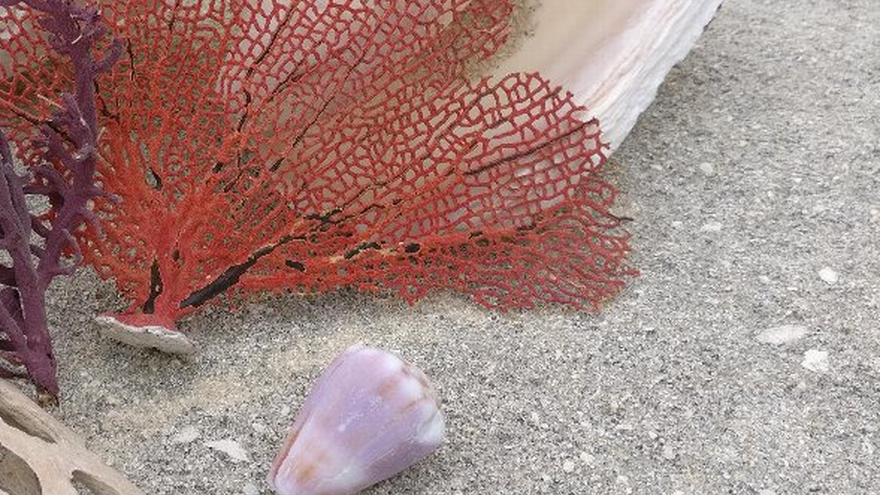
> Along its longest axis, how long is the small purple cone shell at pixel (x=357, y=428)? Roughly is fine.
The length of the small purple cone shell at pixel (x=357, y=428) is about 4 cm.
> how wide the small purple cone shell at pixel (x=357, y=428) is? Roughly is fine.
The small purple cone shell at pixel (x=357, y=428) measures 2 cm across.
